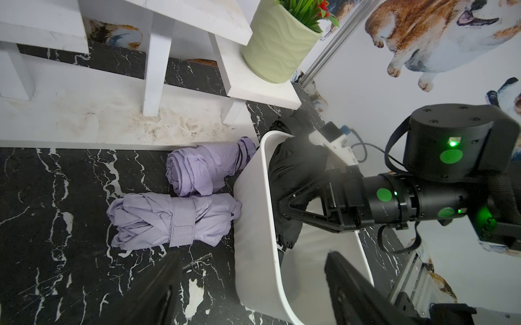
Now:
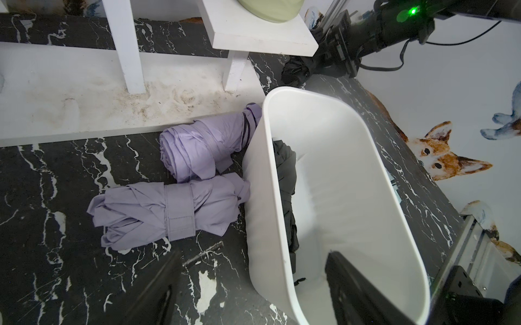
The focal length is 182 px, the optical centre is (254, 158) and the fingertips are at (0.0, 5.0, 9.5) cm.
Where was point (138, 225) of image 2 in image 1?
[148, 228]
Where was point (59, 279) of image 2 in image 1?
[60, 275]
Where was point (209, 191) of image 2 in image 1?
[209, 206]
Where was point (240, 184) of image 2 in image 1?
[234, 203]
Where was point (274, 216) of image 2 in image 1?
[265, 227]
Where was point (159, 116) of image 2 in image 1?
[166, 137]
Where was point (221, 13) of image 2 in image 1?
[235, 72]
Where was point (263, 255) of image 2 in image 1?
[253, 264]
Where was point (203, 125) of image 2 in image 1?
[206, 150]
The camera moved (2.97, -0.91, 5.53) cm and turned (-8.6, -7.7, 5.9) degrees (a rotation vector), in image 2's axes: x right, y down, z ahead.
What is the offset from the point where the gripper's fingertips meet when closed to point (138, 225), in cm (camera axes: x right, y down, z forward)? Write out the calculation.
In image 1: (148, 228)
Lens distortion: small
With the camera's turn undone = (148, 228) rotated by (8.6, 7.7, -5.9) degrees = (188, 203)
Disparity in x = 188 - 138 = 50 px
Pixels from centre = 188 - 254 = -66 px
Depth = (focal length * move right - pixels from centre * move ahead) / disparity = (182 * 2.97 - (-66) * 5.53) / 50 = (540.54 - (-364.98)) / 50 = 905.52 / 50 = 18.1 cm
Right of the camera: about -11.6 cm
Down from the camera: about 6.2 cm
From the fingertips = (right, down, depth) - fingertips = (-11.6, 6.2, 18.1) - (0.0, 5.0, 9.5) = (-11.6, 1.2, 8.6) cm
Would the fingertips close on that exact spot? no
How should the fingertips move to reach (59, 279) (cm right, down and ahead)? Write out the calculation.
In image 1: (60, 275)
Lens distortion: small
With the camera's turn undone = (60, 275) rotated by (8.6, 7.7, -5.9) degrees = (127, 244)
Disparity in x = 127 - 59 = 68 px
Pixels from centre = 127 - 254 = -127 px
Depth = (focal length * move right - pixels from centre * move ahead) / disparity = (182 * 2.97 - (-127) * 5.53) / 68 = (540.54 - (-702.31)) / 68 = 1242.85 / 68 = 18.3 cm
Right of the camera: about -19.7 cm
Down from the camera: about 11.5 cm
From the fingertips = (right, down, depth) - fingertips = (-19.7, 11.5, 18.3) - (0.0, 5.0, 9.5) = (-19.7, 6.5, 8.8) cm
Would the fingertips close on that exact spot? no
